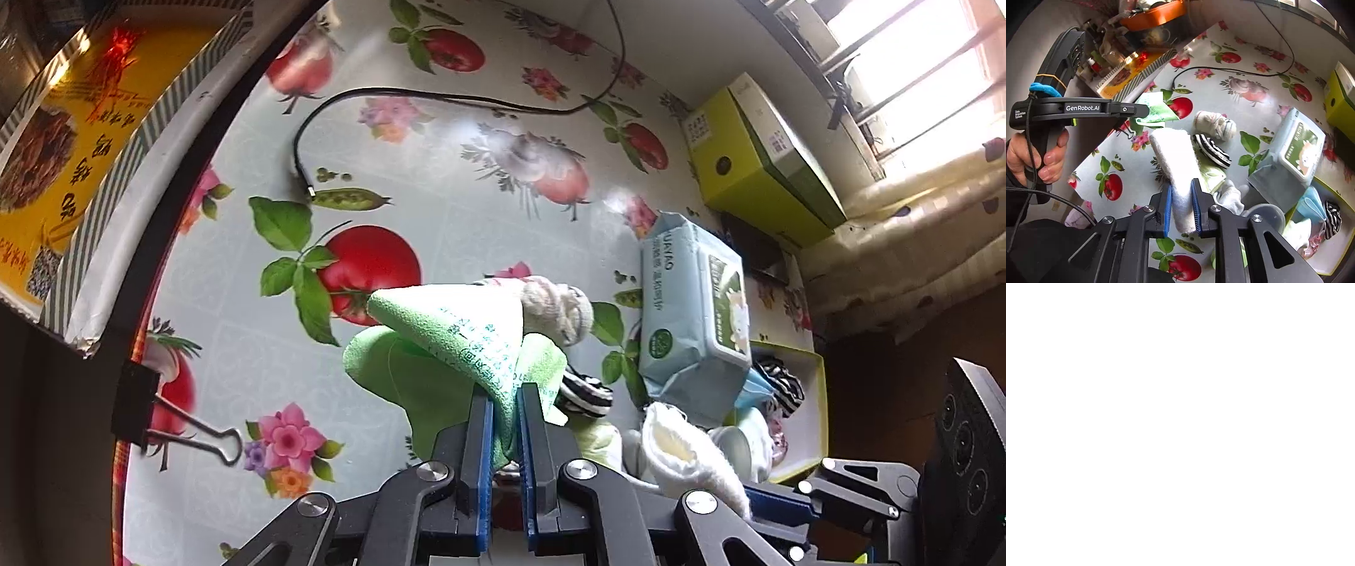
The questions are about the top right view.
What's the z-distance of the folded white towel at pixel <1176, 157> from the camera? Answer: Roughly 11.8 centimetres from the viewpoint.
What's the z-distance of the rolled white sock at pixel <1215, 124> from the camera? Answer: Roughly 22.5 centimetres from the viewpoint.
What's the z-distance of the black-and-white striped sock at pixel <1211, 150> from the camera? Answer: Roughly 20.3 centimetres from the viewpoint.
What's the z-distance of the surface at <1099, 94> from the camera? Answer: Roughly 48.2 centimetres from the viewpoint.
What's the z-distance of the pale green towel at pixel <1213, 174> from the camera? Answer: Roughly 20.4 centimetres from the viewpoint.
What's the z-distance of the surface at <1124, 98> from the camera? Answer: Roughly 40.8 centimetres from the viewpoint.
